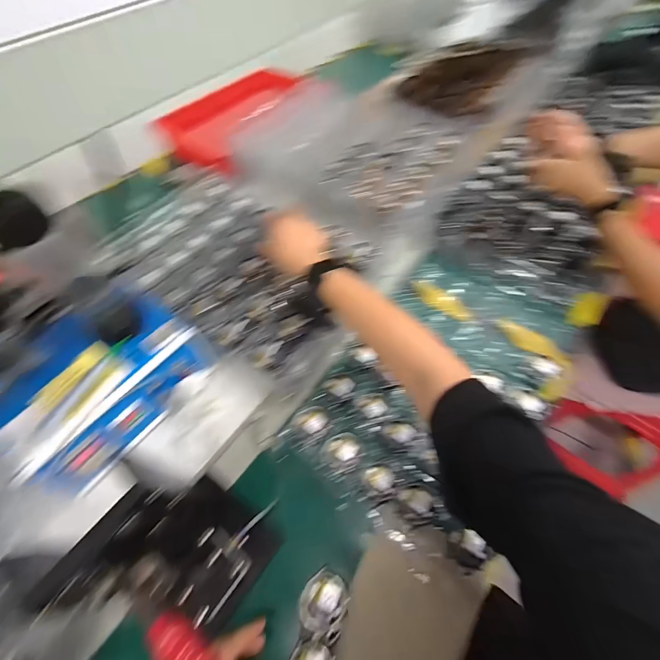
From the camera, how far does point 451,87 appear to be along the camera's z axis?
844mm

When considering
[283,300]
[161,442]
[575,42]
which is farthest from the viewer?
[575,42]

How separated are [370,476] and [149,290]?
444 millimetres

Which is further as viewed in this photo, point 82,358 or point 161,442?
point 161,442

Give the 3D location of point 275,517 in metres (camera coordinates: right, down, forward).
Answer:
(-0.069, 0.237, 0.424)

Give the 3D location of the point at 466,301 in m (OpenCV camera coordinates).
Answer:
(0.245, -0.051, 0.598)

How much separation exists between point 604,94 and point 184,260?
1.243 m

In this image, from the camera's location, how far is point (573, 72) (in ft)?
3.397

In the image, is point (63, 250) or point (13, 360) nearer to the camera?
point (13, 360)

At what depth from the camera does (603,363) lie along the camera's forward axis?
764 millimetres

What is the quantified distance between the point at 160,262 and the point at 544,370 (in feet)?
2.119

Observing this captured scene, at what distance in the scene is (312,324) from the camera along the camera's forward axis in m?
0.482

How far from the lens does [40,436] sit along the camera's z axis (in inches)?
14.32

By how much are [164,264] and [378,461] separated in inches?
18.81

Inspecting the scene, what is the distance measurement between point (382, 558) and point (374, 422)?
6.30 inches

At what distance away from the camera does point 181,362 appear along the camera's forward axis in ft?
1.512

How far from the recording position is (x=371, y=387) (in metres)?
0.500

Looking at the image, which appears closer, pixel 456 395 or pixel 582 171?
pixel 456 395

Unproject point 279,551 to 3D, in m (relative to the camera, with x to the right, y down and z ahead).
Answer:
(-0.061, 0.269, 0.407)

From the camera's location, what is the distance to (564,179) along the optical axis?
0.583 meters

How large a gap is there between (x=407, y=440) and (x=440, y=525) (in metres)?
0.103

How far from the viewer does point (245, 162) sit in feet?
2.361

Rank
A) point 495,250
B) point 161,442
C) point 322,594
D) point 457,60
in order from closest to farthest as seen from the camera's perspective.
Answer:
1. point 322,594
2. point 161,442
3. point 495,250
4. point 457,60
